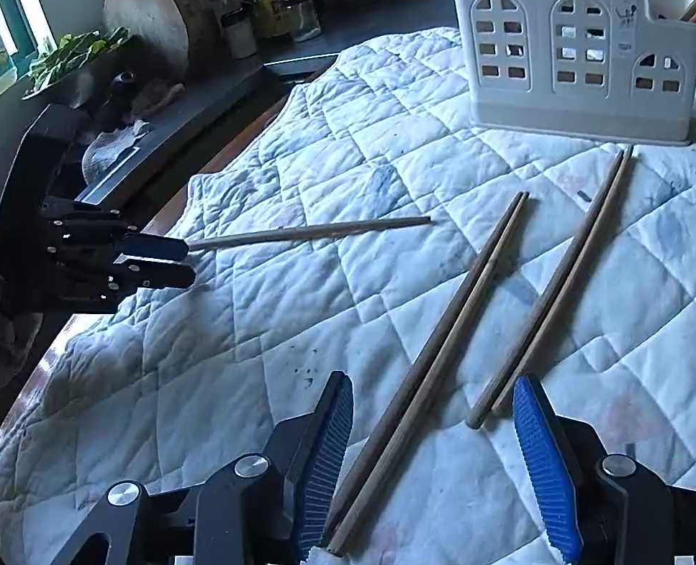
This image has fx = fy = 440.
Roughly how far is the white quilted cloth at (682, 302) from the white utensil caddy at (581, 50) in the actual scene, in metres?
0.19 m
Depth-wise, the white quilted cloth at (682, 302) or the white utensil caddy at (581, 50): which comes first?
the white quilted cloth
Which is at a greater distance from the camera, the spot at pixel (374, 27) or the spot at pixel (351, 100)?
the spot at pixel (374, 27)
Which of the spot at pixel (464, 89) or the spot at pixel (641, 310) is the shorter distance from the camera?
the spot at pixel (641, 310)
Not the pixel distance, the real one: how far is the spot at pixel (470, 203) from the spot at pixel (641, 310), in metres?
0.14 m
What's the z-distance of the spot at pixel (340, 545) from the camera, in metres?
0.16 m
